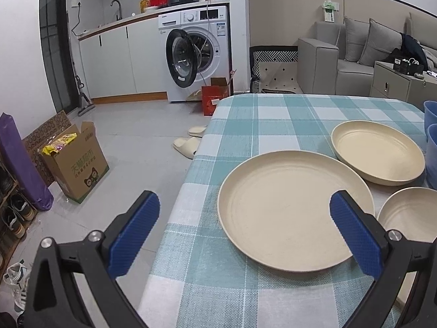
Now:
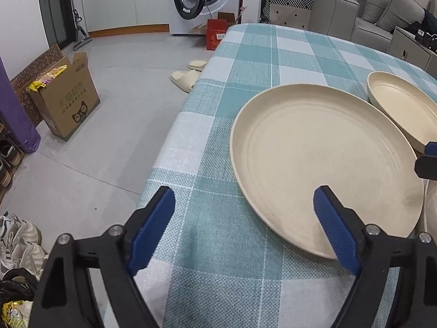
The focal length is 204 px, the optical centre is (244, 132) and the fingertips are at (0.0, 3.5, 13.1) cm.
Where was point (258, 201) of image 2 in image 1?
[237, 239]
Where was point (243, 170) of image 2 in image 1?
[227, 220]
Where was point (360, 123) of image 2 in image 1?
[322, 174]
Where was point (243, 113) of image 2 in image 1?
[227, 181]
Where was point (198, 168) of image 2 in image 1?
[199, 222]
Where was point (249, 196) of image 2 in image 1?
[229, 235]
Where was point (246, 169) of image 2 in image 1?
[230, 219]
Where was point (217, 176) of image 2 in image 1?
[212, 226]
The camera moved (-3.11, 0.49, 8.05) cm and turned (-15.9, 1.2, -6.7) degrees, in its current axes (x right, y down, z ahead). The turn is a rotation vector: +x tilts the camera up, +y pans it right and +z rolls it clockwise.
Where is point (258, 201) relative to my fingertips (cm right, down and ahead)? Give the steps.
In image 1: (237, 239)
Lens distortion: too large to triangulate
Depth by eye ≈ 14.1 cm
Right of the camera ≈ 1.0 cm
Down from the camera ≈ 5.0 cm
From the fingertips = (right, down, depth) − fingertips = (1.0, 5.0, 14.1) − (0.0, 3.5, 13.1) = (1.0, 1.5, 1.0) cm
Would the fingertips close on that exact spot? maybe
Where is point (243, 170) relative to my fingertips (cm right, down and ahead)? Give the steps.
In image 1: (227, 220)
Lens distortion: too large to triangulate
Depth by eye ≈ 15.8 cm
Right of the camera = (x − centre x) × depth / focal length = (243 − 244) × 15.8 / 204 = -0.1 cm
Down from the camera = (y − centre y) × depth / focal length = (170 − 132) × 15.8 / 204 = 2.9 cm
From the fingertips = (right, down, depth) − fingertips = (-0.1, 2.9, 15.8) − (0.0, 3.5, 13.1) = (-0.1, -0.6, 2.7) cm
Would the fingertips close on that exact spot? no
